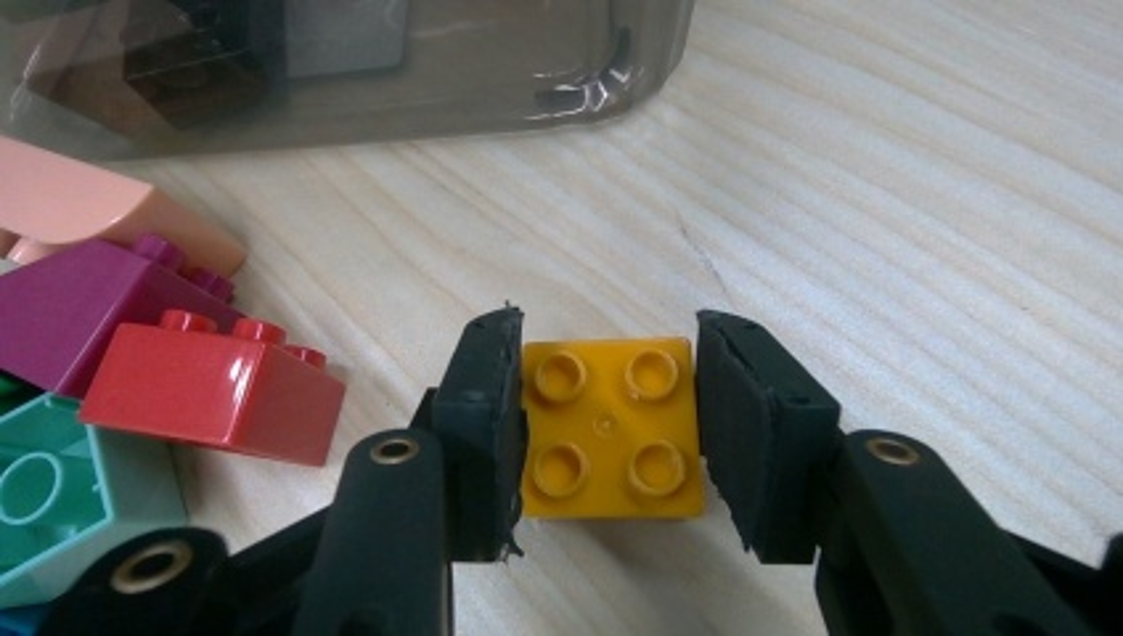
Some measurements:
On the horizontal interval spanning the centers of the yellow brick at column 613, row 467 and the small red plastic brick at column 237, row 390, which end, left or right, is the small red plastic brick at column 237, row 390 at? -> Left
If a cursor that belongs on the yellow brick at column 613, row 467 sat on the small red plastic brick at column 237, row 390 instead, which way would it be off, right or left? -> Left
